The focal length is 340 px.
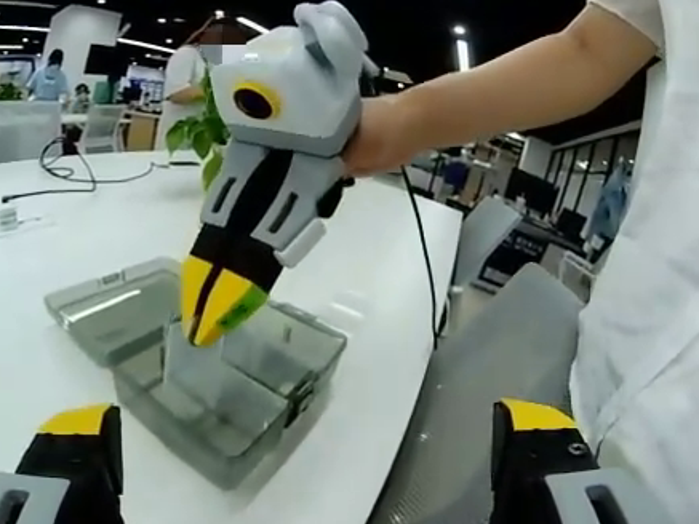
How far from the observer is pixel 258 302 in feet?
0.592

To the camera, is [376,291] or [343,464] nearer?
[343,464]

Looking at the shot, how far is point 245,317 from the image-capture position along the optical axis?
0.179 meters

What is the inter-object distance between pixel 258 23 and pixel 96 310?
18.585 ft

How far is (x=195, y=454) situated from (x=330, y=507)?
0.094m

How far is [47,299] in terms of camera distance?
0.209 meters

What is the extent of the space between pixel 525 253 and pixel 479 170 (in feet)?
9.989

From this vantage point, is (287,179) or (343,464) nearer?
(287,179)

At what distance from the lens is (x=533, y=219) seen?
288.5 centimetres

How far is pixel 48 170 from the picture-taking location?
59.4 centimetres

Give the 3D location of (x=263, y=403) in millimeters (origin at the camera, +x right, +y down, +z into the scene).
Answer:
(-67, 115, 249)

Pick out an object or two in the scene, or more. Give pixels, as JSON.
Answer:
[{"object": "clear plastic box", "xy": [203, 441]}, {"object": "thin clear divider", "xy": [203, 366]}]

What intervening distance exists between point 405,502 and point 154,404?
0.612ft

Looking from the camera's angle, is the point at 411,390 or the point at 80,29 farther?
the point at 80,29

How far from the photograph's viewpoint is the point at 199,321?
0.174 metres

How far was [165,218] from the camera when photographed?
54.4 centimetres

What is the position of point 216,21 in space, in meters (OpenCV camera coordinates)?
(-0.570, -1.122, 1.177)

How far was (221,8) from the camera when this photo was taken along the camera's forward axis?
12.700ft
